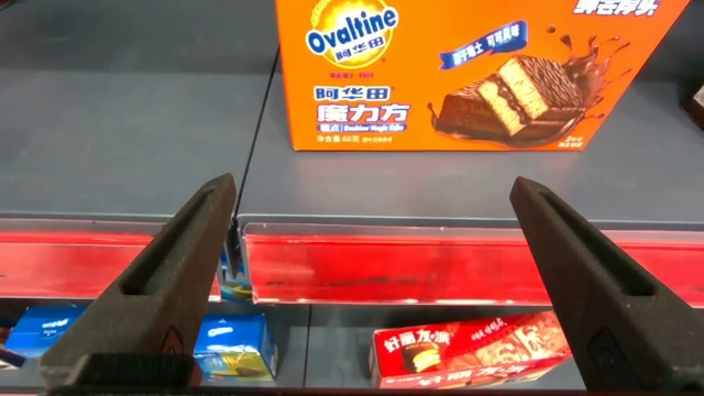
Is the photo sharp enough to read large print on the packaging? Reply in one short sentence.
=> Yes, the large print is clear and easy to read.
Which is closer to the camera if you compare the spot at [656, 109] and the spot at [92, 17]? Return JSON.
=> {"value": "spot at [656, 109]"}
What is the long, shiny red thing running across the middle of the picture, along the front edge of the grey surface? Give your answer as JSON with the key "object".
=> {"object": "shelf edge strip"}
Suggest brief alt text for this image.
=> Gripper facing snack boxes on store shelves
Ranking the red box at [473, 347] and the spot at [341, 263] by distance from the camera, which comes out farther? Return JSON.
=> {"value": "red box at [473, 347]"}
